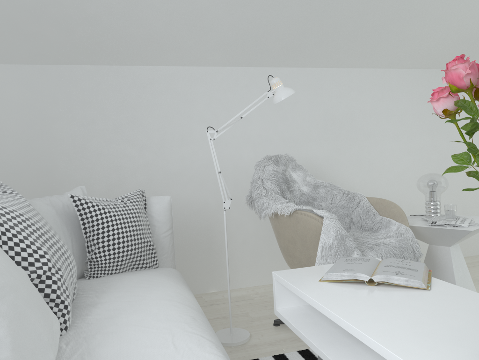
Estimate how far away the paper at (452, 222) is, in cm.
238.6
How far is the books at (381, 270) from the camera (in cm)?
141.7
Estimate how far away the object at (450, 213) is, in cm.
238.2
